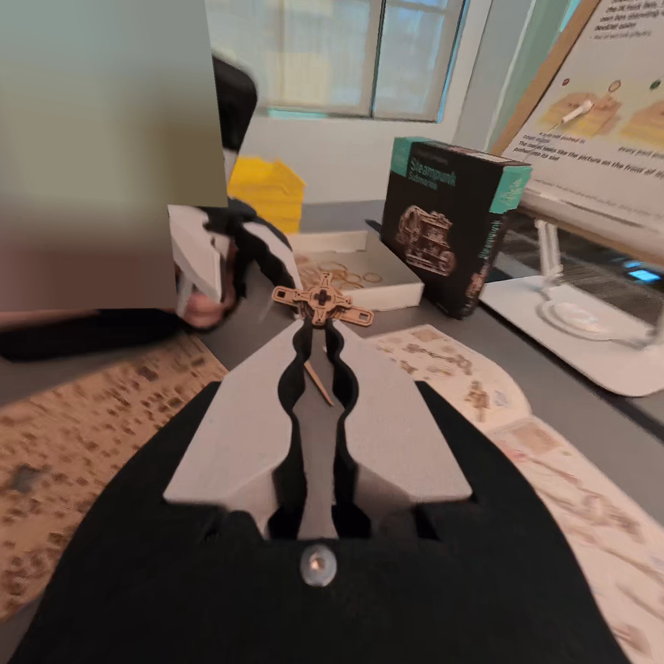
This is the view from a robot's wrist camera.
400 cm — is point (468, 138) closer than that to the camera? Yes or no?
yes
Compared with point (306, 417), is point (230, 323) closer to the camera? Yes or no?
no
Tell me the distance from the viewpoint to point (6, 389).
26.6 cm
